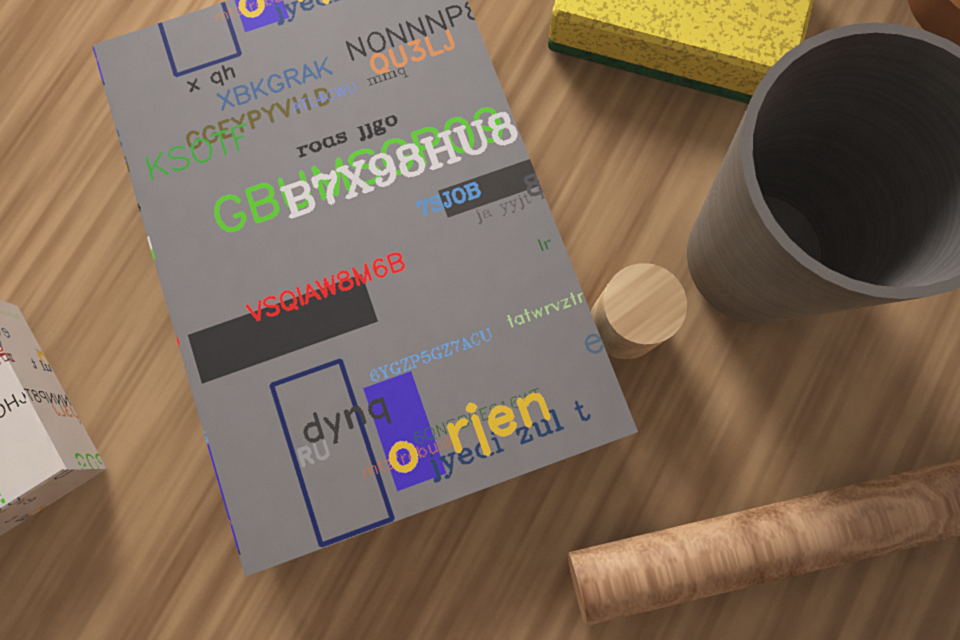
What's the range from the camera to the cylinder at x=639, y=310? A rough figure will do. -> That's 25 centimeters.
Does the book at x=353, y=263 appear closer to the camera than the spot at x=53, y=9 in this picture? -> yes
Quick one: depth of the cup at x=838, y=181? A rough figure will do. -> Somewhere near 27 centimeters.
